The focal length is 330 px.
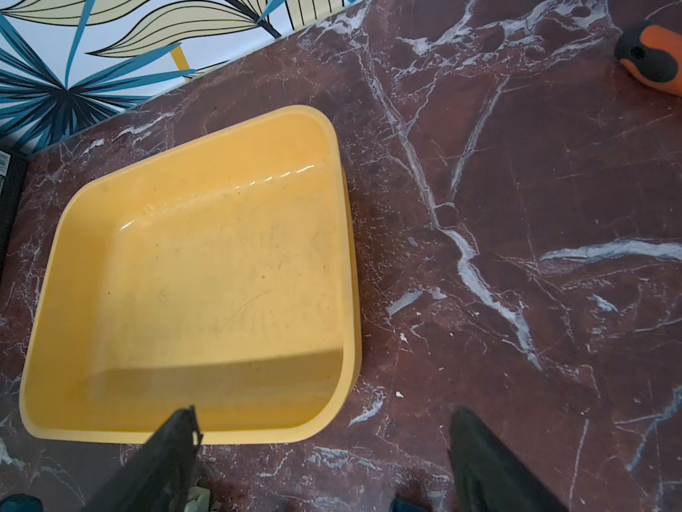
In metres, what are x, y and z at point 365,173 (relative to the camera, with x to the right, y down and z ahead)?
(0.023, -0.077, 0.331)

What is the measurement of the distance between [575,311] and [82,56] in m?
0.66

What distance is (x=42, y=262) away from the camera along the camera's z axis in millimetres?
480

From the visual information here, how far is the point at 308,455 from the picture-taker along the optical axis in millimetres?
283

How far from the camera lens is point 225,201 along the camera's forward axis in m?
0.38

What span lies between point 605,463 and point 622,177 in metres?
0.18

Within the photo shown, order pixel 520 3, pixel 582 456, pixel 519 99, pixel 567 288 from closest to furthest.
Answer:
pixel 582 456 < pixel 567 288 < pixel 519 99 < pixel 520 3

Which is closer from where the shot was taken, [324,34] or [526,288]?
[526,288]

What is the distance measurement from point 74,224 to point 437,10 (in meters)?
0.47

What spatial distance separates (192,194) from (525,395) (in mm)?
369

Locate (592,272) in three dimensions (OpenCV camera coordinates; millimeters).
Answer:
(177, 10, 250)

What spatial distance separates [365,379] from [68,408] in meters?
0.31

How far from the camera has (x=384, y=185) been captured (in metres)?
0.32

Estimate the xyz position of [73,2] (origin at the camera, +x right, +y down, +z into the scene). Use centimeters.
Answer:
(-34.0, -30.1, 38.2)

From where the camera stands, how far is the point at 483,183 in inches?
11.44

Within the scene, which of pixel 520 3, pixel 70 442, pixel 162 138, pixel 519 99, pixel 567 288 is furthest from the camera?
pixel 162 138

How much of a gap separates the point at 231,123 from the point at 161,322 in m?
0.24

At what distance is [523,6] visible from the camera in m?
0.32

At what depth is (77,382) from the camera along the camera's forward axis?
35.8 centimetres

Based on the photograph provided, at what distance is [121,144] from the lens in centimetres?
48.6

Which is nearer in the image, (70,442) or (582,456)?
(582,456)

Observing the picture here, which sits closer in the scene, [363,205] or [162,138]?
[363,205]

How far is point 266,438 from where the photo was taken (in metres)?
0.22
